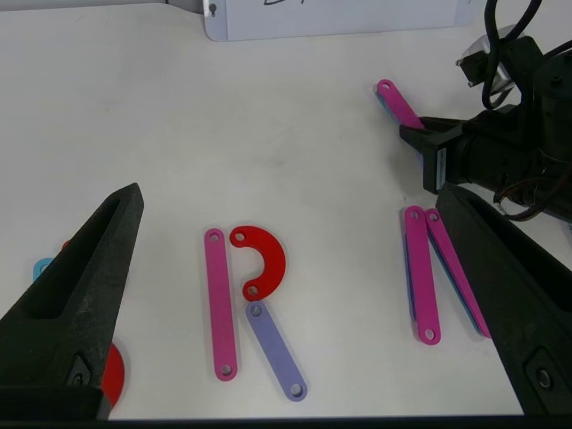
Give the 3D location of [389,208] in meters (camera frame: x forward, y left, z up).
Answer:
(0.397, -0.105, 0.006)

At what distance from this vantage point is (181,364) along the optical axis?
1.008 ft

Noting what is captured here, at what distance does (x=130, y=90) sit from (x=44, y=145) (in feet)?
0.339

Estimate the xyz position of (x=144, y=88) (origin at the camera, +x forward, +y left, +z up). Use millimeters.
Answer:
(405, 153, 136)

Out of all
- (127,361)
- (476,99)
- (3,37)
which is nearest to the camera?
(127,361)

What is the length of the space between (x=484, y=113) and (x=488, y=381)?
23.4cm

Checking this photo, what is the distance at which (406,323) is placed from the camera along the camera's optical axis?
35.4 centimetres

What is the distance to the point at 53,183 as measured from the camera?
347 millimetres

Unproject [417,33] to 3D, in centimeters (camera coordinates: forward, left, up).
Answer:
(50.7, -17.1, 23.6)

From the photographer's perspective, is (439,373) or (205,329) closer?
(205,329)

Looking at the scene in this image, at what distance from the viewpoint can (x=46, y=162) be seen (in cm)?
35.3

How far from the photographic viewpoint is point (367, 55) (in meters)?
0.478

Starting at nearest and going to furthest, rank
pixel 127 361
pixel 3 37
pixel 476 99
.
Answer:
pixel 127 361, pixel 3 37, pixel 476 99

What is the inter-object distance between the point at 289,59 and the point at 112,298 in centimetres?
41.8

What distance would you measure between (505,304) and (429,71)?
0.455 meters

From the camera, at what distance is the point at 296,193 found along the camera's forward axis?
1.263 ft

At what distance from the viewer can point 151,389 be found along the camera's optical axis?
0.297 meters

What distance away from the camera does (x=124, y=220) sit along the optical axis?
0.332 ft

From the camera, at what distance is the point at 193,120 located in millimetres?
399

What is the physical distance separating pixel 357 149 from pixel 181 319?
9.80 inches

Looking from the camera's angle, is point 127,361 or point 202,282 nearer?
point 127,361

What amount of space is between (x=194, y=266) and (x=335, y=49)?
316 mm
